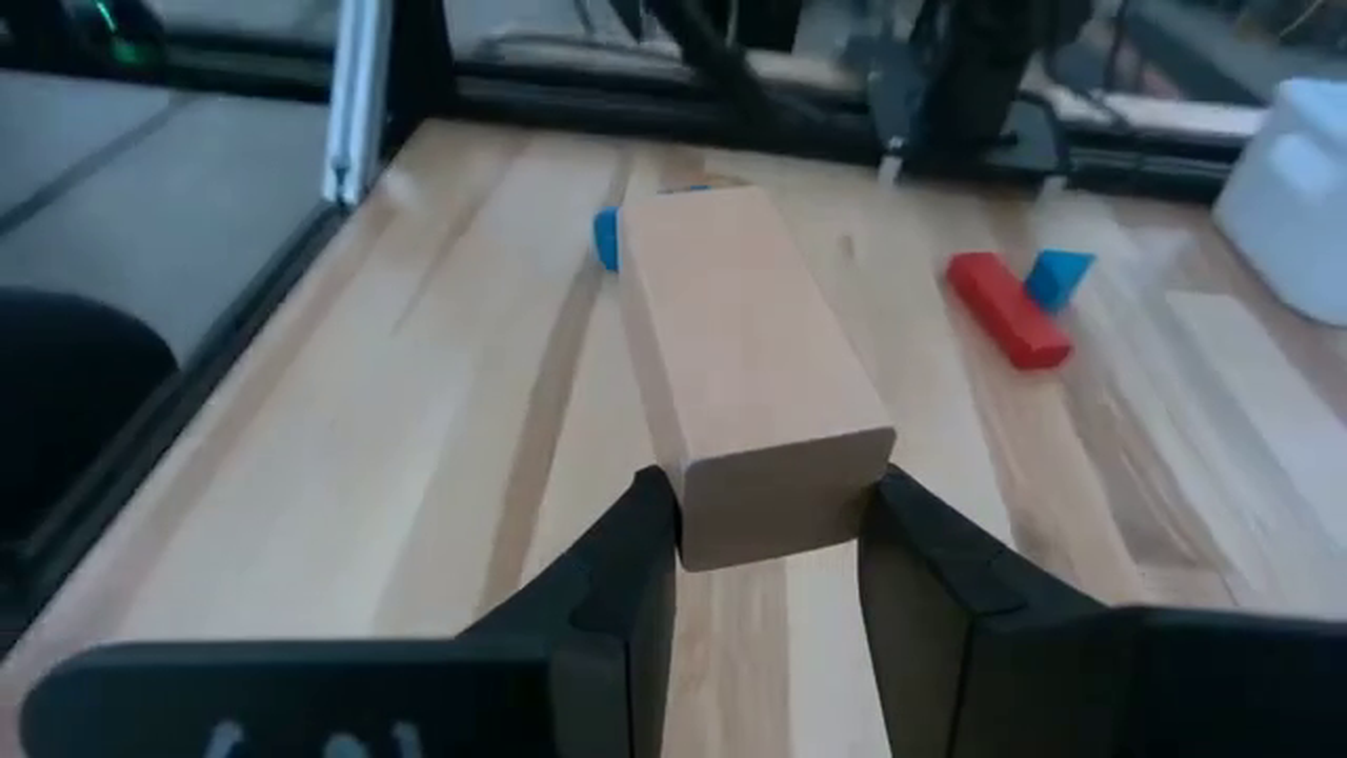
Input: Would you mind estimating how wide the red block located at <1036, 344> is?
[a] 55 mm
[b] 111 mm
[c] 27 mm
Output: c
Input: Which is at a greater distance from the camera, the wood block located at <769, 422> or the red block located at <1036, 344>?
[a] the wood block
[b] the red block
Output: b
